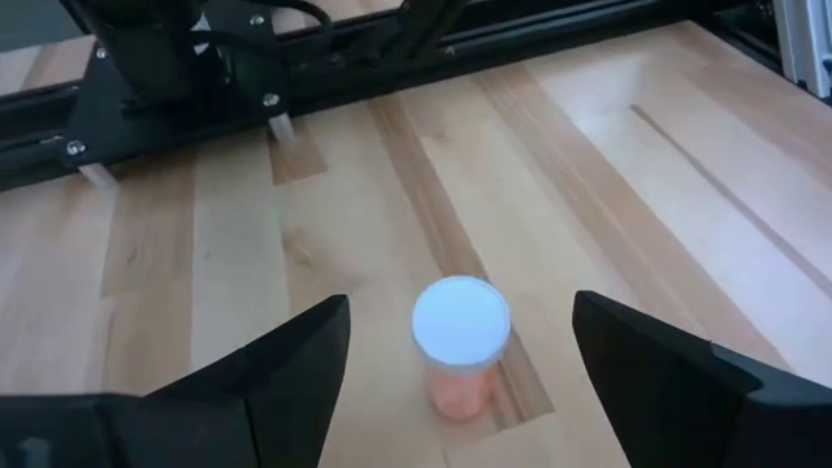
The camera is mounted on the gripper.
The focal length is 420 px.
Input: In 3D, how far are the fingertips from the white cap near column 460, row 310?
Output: about 0.2 centimetres
